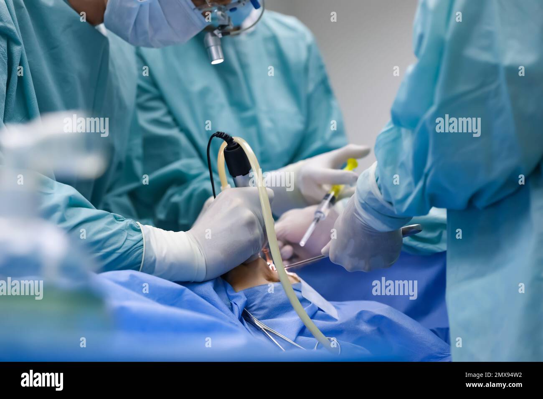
[request] How far should the jaws open to grab the cream colored tube? (in inches)
[reply] 0.3 inches.
[request] I'm curious how wide the syringe is. (in inches)
[reply] 0.7 inches.
[request] Guess the length of the surgical forceps at [405, 234]. (in inches)
[reply] 7.0 inches.
